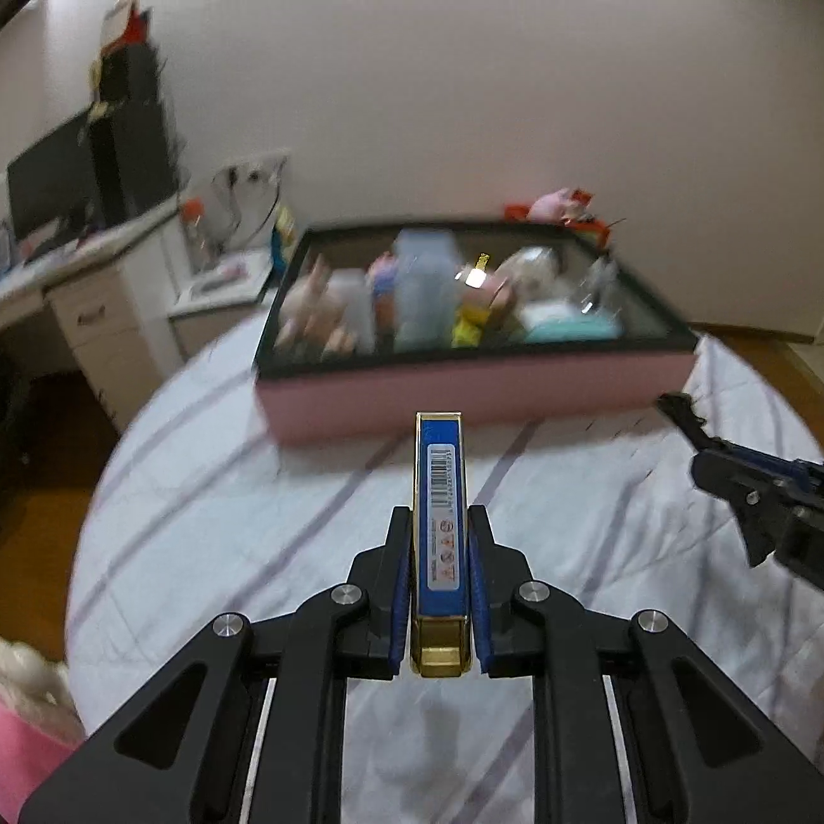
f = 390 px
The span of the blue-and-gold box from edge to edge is 14 millimeters.
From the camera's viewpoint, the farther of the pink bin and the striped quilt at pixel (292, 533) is the pink bin.
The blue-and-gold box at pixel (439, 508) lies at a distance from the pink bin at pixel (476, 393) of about 114 millimeters.
